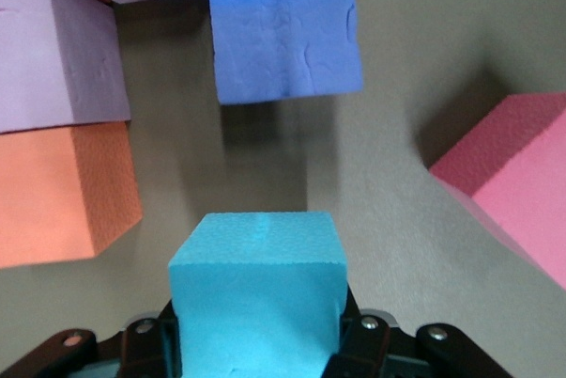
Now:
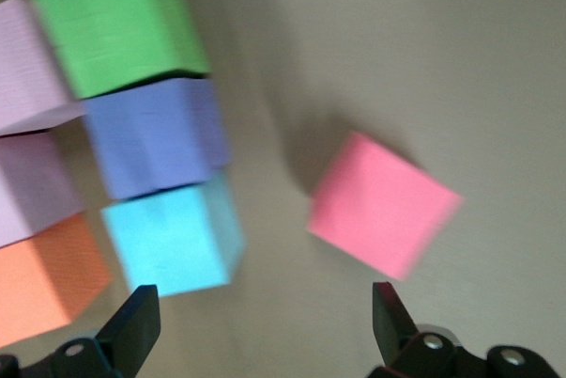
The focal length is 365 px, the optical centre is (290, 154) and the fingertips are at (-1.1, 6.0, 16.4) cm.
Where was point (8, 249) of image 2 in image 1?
[40, 134]
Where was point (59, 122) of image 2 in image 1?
out of view
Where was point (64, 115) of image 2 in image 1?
out of view
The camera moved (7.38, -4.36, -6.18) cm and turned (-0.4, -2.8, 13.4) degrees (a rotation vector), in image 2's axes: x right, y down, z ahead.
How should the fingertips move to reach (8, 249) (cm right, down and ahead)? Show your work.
In image 1: (40, 134)
Lens distortion: small
With the camera's turn undone = (40, 134) rotated by (0.4, 2.8, -13.4) degrees = (67, 187)
Parallax in y = 187 - 249 = -62 px
Pixels from centre = 187 - 154 = 33 px
Depth = (focal length * move down - pixels from centre * move ahead) / parallax = (365 * (-4.36) - 33 * (-6.18)) / (-62) = (-1591.4 - (-203.94)) / (-62) = -1387.46 / (-62) = 22.4 cm
Right of the camera: about -17.5 cm
Down from the camera: about 5.9 cm
From the fingertips = (right, down, depth) - fingertips = (-17.5, 5.9, 22.4) - (-1.1, 6.0, 16.4) = (-16.4, -0.1, 6.0) cm
Between the fingers? no
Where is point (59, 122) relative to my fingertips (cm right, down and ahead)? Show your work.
In image 1: out of view, so can't triangulate
Estimated depth: about 25.8 cm
Right of the camera: about -16.5 cm
Down from the camera: about -2.3 cm
From the fingertips = (right, down, depth) - fingertips = (-16.5, -2.3, 25.8) - (-1.1, 6.0, 16.4) = (-15.4, -8.3, 9.4) cm
Between the fingers? no
